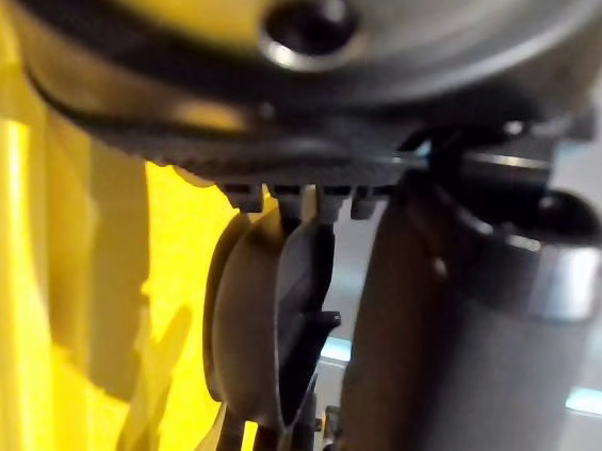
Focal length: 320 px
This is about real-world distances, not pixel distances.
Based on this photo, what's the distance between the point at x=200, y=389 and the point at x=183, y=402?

0.6 in

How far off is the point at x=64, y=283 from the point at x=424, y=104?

4.0 in

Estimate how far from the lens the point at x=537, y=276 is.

1.7 in

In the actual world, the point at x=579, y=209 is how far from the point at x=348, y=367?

2.3 in

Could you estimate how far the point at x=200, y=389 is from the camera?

7.0 in

